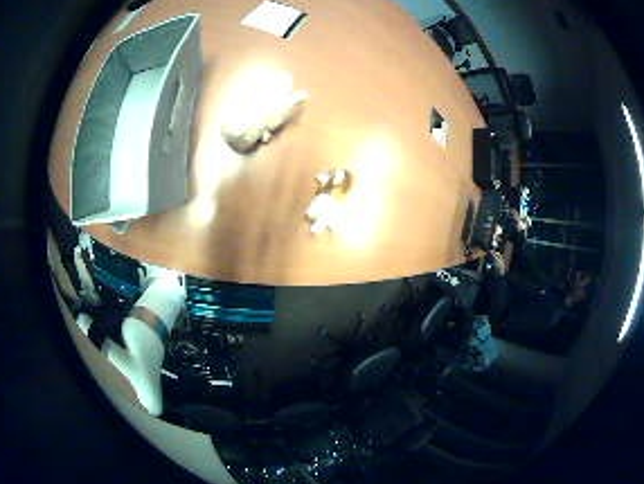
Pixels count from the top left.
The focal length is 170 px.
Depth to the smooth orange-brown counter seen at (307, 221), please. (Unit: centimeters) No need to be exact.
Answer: 41 centimeters.
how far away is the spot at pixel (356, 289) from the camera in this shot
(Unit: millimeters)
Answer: 1595 millimeters.
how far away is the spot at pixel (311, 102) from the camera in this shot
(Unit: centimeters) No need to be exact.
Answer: 33 centimeters.
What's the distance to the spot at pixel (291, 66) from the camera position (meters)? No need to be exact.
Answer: 0.28 meters.
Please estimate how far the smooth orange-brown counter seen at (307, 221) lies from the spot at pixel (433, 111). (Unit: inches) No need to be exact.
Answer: 30 inches.
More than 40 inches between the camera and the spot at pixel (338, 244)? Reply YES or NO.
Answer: NO.
